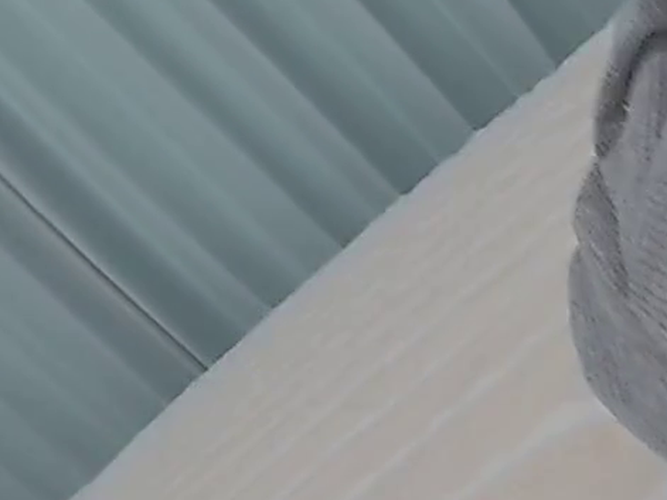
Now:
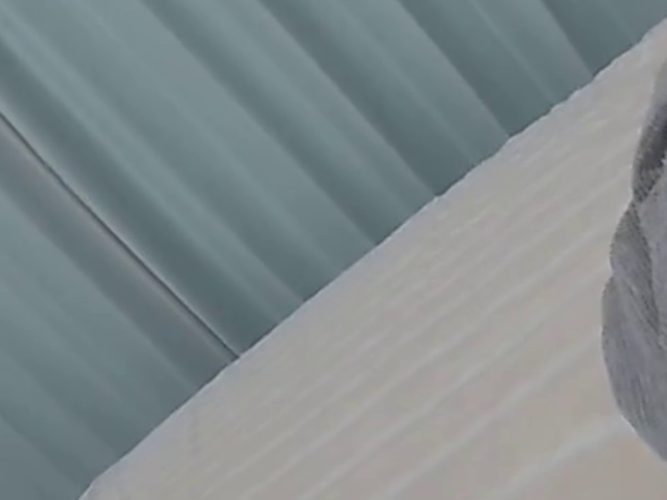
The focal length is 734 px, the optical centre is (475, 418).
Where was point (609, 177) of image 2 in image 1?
[576, 155]
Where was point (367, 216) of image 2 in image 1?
[341, 226]
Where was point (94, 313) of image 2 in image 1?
[65, 334]
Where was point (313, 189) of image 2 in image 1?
[282, 197]
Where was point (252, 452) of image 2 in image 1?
[220, 465]
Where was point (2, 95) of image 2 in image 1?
out of view
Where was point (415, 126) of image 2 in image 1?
[383, 130]
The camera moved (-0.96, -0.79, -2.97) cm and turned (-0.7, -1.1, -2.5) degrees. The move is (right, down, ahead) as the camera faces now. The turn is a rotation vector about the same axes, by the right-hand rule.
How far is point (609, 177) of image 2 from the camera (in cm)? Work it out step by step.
Same point in image 1: (576, 155)
Lens distortion: too large to triangulate
Depth ≈ 58.3 cm
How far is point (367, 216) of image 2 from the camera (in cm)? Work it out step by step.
Same point in image 1: (341, 226)
Lens distortion: small
With the camera's turn undone = (341, 226) rotated by (0.7, 1.1, 2.5) degrees = (364, 212)
Disparity in y = 212 - 216 = -4 px, too small to triangulate
Depth ≈ 150.2 cm
